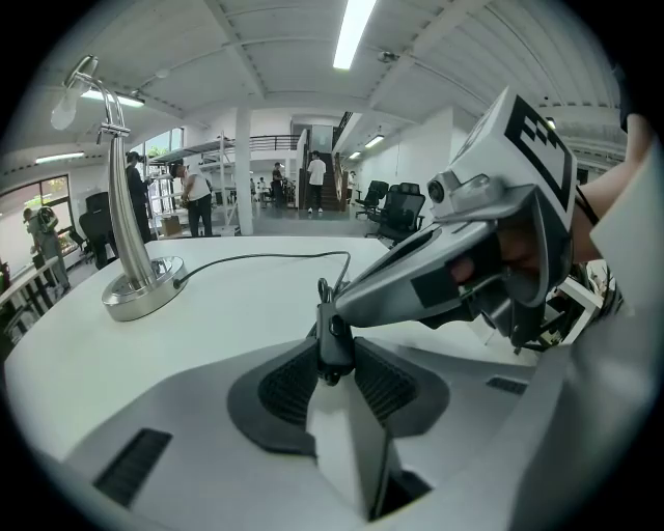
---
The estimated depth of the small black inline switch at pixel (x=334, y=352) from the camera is 0.3ft.
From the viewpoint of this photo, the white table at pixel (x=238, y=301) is 0.6ft away.
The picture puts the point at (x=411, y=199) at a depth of 6.7ft.
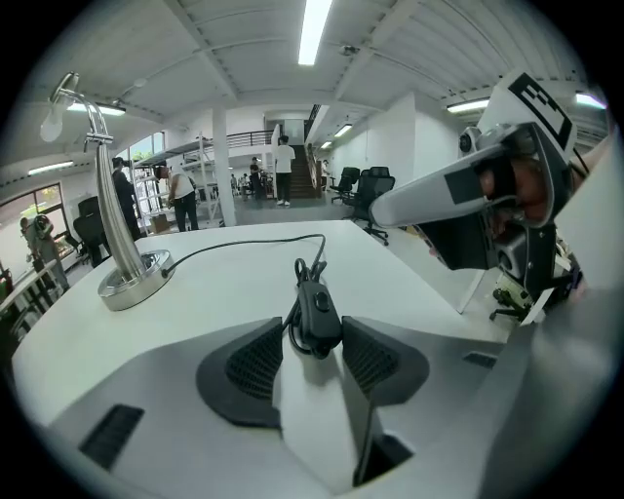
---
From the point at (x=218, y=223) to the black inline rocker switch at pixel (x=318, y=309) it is 9.5ft.
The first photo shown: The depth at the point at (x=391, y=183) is 11.7ft.
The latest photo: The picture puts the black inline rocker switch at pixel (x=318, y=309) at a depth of 0.3ft.
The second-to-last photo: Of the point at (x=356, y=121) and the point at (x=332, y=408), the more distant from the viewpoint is the point at (x=356, y=121).
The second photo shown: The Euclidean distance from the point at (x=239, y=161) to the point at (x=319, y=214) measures 11.0ft.
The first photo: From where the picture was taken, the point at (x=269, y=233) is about 10.3ft away.
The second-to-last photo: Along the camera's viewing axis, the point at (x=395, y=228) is 7.4ft out.
